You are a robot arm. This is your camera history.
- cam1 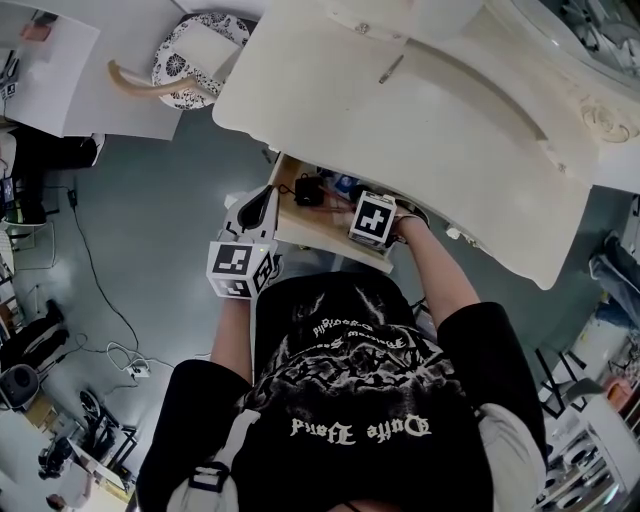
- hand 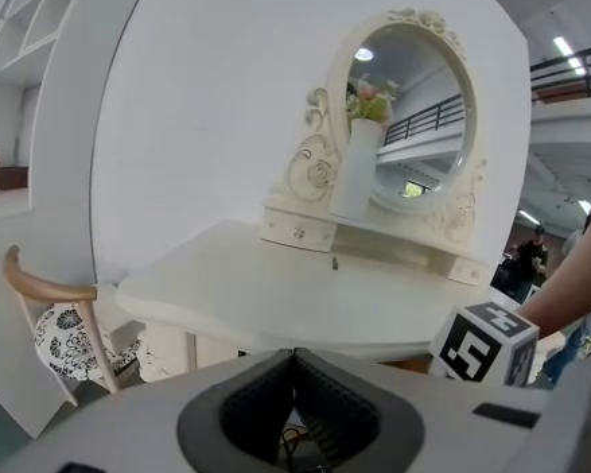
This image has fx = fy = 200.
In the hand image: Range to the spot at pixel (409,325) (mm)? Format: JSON {"estimate_mm": 249}
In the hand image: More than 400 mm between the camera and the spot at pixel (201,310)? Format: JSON {"estimate": false}
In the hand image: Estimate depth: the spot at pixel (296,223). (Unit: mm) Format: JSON {"estimate_mm": 459}
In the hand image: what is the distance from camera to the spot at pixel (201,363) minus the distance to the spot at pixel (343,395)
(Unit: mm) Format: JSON {"estimate_mm": 175}
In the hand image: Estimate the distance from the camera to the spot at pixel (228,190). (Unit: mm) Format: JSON {"estimate_mm": 581}
